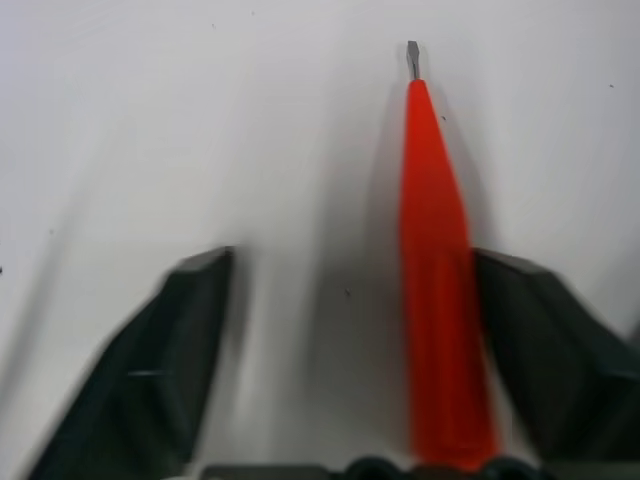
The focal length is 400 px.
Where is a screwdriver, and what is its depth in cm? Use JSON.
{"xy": [452, 424], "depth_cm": 7.9}
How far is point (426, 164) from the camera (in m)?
0.10
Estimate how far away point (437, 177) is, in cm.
10.2
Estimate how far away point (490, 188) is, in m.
0.10
